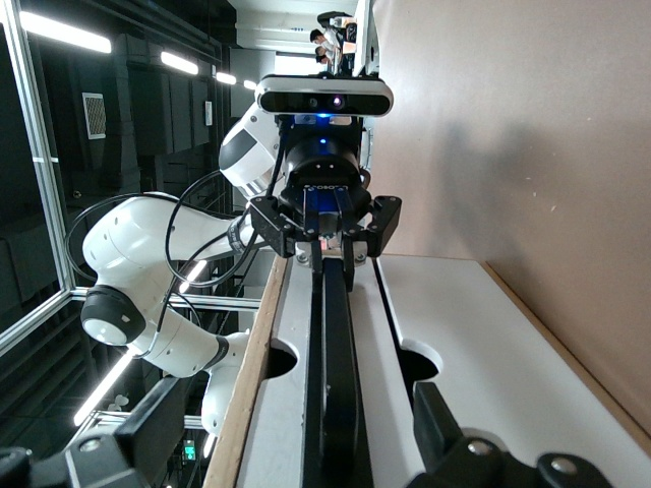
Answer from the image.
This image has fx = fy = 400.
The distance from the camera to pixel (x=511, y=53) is 14.4 in.
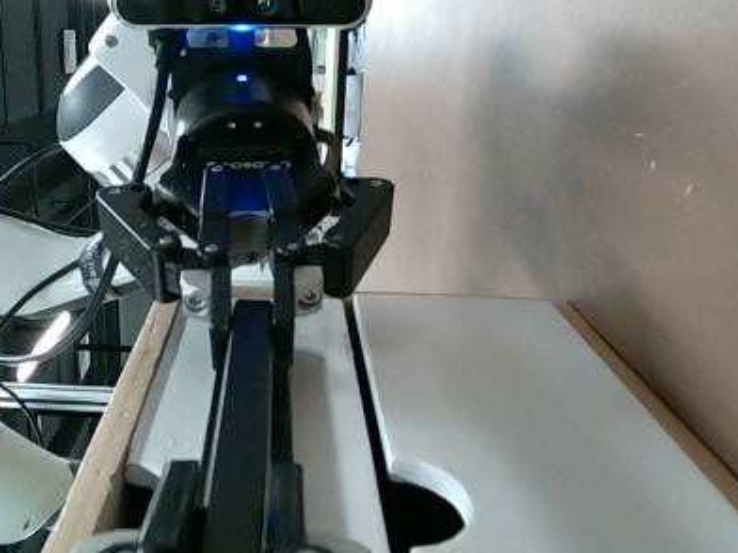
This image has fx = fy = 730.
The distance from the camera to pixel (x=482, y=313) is 13.7 in.
